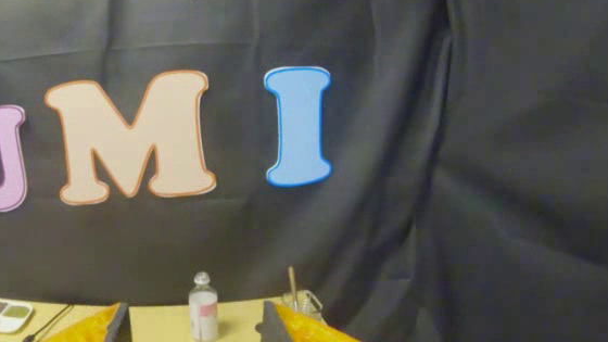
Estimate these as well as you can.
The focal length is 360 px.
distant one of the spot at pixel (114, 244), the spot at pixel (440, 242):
The spot at pixel (440, 242)
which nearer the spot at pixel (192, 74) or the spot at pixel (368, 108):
The spot at pixel (192, 74)
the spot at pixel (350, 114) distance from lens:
38.3 inches
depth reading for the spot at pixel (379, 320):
42.8 inches
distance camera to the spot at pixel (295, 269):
37.8 inches
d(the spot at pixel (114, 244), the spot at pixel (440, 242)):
37.4 inches
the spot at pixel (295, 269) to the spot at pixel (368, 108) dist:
21.7 inches
